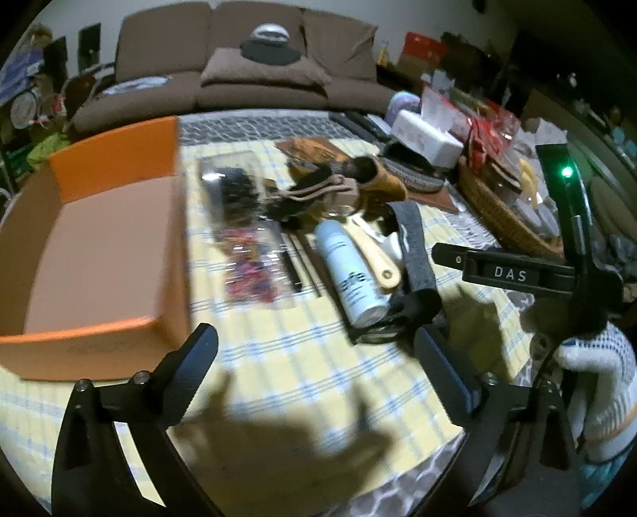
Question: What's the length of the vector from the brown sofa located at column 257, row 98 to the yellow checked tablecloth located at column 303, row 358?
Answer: 101.3cm

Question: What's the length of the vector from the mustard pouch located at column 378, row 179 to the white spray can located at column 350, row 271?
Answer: 11.1cm

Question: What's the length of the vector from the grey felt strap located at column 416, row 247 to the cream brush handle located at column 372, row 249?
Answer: 5.5cm

